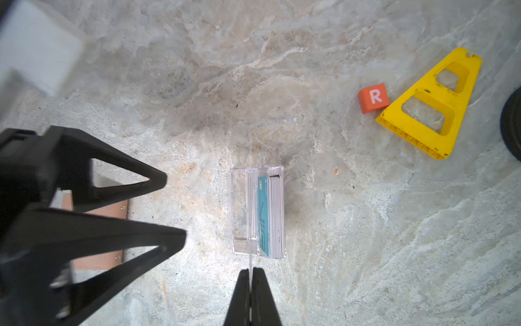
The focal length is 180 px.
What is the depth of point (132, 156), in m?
0.318
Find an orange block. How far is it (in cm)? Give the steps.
Location: (373, 99)
Edge pixels: (370, 86), (376, 110)
Span in pixels = √((376 - 370)² + (110 - 86)²) = 25 px
True span ≈ 3.4 cm
Distance from the camera = focal length · true span / span in pixels = 180 · 3.4 / 25 = 24.5 cm
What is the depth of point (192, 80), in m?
0.312
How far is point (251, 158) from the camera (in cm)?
29.2
